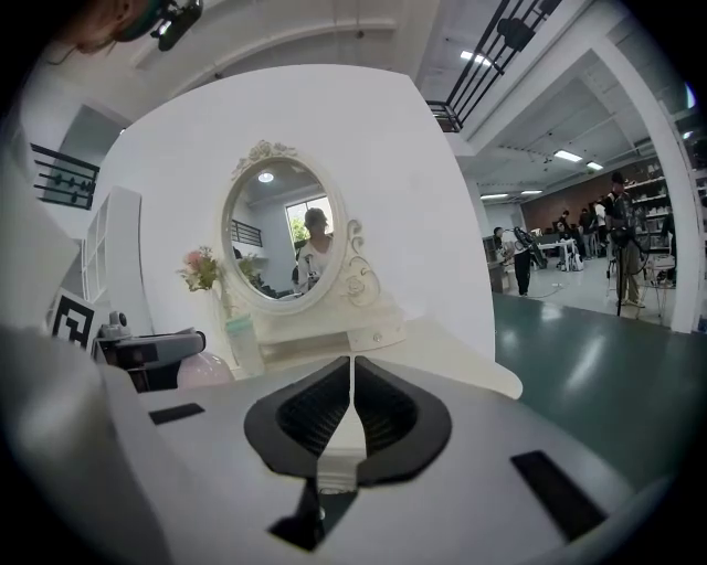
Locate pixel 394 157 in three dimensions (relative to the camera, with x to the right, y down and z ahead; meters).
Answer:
(0.159, -0.486, 0.570)

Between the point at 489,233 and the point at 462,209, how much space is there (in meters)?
3.904

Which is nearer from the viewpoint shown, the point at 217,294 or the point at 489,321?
the point at 217,294

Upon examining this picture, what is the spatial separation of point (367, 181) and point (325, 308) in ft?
1.612

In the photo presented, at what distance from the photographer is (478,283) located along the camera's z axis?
60.7 cm

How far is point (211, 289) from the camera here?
1.652 feet

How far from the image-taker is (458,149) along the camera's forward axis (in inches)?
77.56

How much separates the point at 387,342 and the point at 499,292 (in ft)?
13.172

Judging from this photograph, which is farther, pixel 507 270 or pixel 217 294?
pixel 507 270

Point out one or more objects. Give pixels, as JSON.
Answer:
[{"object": "pink bottle", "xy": [203, 371]}]

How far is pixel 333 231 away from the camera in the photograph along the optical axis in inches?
21.88

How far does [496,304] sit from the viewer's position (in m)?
2.437

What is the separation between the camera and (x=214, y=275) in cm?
51.9

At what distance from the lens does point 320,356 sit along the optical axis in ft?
1.589

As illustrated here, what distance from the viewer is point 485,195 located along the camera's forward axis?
3413 mm

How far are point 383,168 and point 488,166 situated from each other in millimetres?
3476

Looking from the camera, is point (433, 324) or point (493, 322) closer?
point (433, 324)

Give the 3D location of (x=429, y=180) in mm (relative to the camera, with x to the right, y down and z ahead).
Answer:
(298, -397, 582)
